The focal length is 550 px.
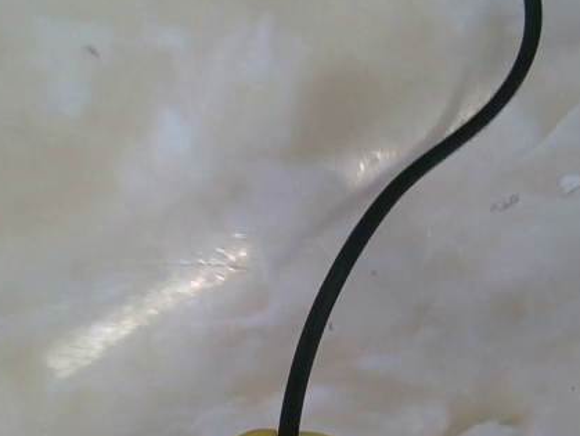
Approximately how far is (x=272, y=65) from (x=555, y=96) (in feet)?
0.218

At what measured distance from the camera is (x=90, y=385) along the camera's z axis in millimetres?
129

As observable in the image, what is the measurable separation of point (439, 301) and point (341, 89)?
55mm

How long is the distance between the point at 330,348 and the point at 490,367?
0.039 meters

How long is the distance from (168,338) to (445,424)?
7.0 cm

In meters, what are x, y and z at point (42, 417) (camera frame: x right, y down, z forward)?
(-0.061, 0.049, 0.129)

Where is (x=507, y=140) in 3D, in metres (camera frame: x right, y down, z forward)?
(0.051, -0.018, 0.130)

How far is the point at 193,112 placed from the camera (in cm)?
13.0

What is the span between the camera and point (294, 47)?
0.130 m

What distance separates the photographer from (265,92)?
5.11 inches

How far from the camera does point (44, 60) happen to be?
130 millimetres

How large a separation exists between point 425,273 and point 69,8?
0.104 metres

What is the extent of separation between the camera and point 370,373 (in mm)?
129

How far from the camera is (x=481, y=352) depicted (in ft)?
0.424

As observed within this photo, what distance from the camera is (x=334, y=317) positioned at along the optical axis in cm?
12.9

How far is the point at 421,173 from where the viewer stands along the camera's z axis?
13.0 cm

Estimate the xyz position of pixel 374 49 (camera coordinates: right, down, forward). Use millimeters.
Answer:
(20, -39, 130)

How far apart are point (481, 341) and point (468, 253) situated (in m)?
0.021
